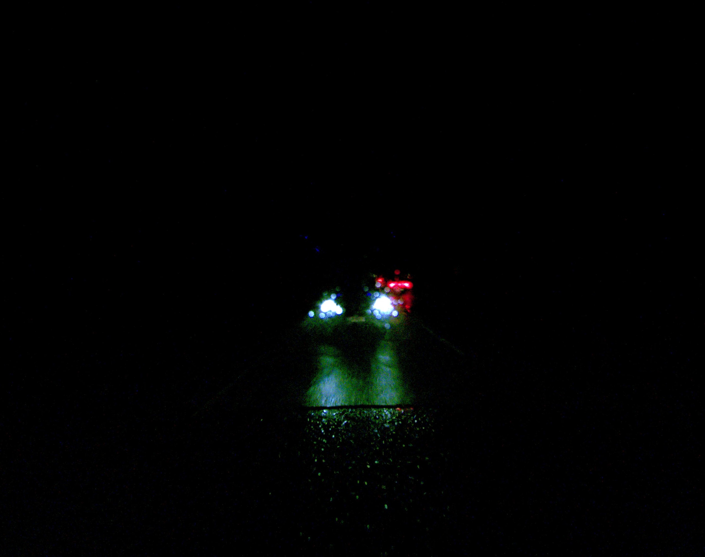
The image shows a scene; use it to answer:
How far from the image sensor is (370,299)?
7165 mm

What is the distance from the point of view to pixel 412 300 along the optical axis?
1652cm

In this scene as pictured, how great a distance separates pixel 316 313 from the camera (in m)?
11.1

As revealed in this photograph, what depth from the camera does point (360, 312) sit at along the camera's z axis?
6.39 m

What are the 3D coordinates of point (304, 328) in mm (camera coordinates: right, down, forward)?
(-1697, 1608, 8510)

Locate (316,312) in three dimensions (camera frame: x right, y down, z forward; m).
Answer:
(-1.77, 1.45, 11.62)

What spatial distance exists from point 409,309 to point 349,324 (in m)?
6.94

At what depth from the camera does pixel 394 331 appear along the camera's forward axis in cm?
762

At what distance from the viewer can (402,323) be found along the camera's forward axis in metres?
8.94

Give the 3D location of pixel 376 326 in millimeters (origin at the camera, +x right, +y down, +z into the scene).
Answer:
(598, 1171, 6475)

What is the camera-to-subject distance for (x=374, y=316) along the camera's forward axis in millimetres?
6385

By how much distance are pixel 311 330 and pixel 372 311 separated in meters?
2.70

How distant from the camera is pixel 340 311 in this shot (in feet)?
21.0

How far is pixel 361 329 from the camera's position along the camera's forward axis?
640 centimetres
